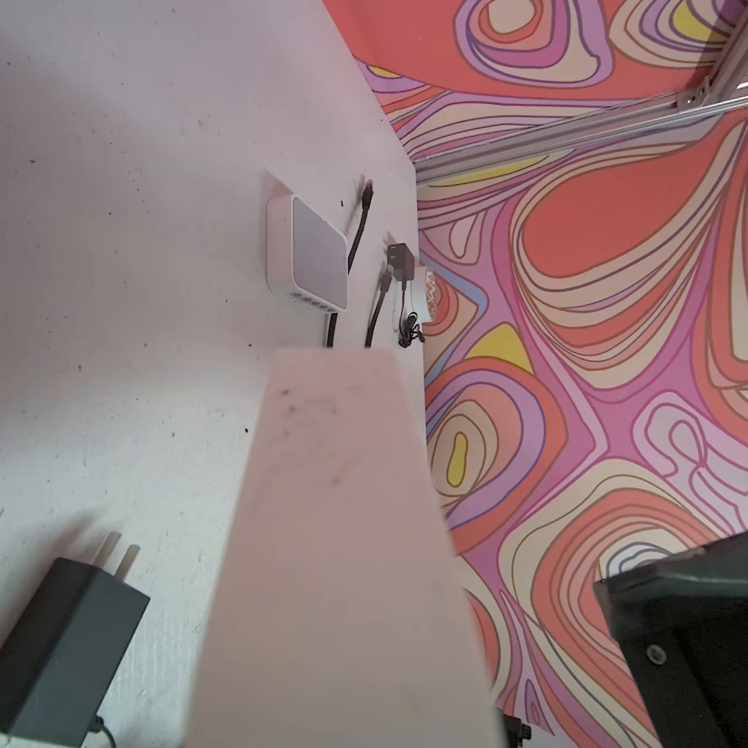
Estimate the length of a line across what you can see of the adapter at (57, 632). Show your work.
Actual size ≈ 4.1 cm
Edges: (23, 611), (116, 669)
Size in the image = √((116 − 23)² + (669 − 611)²) = 110 px
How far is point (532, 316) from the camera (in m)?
0.73
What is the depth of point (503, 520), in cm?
73.9
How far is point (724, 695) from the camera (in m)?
0.15
